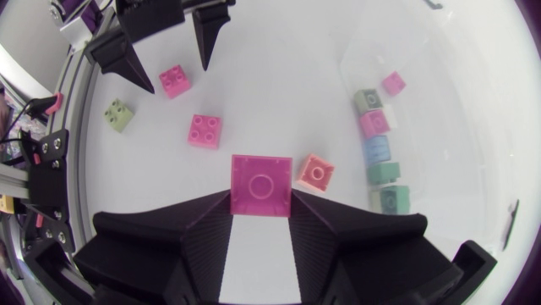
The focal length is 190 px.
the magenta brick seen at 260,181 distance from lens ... 0.10 m
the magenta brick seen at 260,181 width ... 0.03 m
